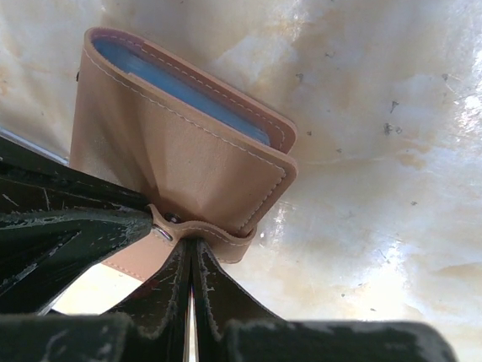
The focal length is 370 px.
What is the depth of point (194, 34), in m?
0.11
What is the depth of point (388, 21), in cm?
8.8
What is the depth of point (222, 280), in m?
0.10
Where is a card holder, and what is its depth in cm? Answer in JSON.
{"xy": [179, 138], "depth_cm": 11.7}
